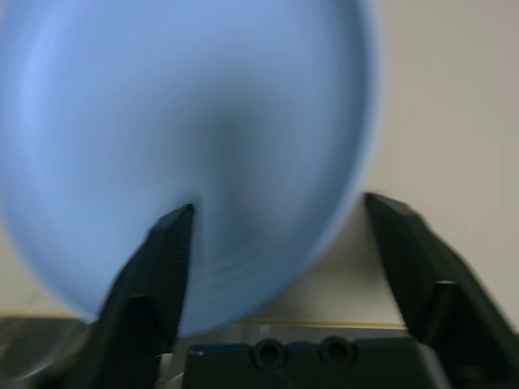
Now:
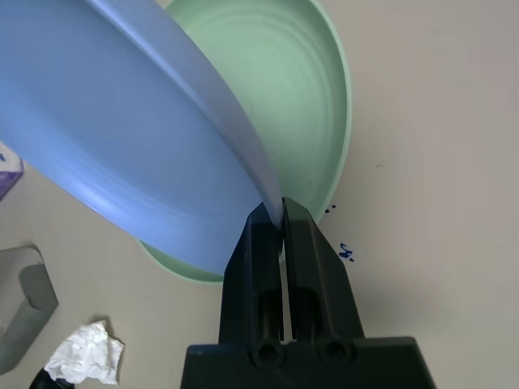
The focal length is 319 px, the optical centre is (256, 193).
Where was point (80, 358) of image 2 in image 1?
out of view
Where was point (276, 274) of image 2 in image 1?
on the gripper
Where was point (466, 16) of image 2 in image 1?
out of view
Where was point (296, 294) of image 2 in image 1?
on the gripper
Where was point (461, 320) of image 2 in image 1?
out of view
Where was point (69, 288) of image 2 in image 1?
out of view
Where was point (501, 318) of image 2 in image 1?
out of view
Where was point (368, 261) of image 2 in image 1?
out of view
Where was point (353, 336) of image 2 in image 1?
on the gripper
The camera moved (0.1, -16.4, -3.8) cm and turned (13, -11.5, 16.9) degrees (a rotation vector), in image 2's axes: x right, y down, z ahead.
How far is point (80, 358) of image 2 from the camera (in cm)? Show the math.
In image 1: out of view, so can't triangulate
Depth by eye ~ 29.6 cm
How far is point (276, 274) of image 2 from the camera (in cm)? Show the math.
In image 1: it moves with the camera, so can't triangulate
Depth by eye ~ 9.0 cm
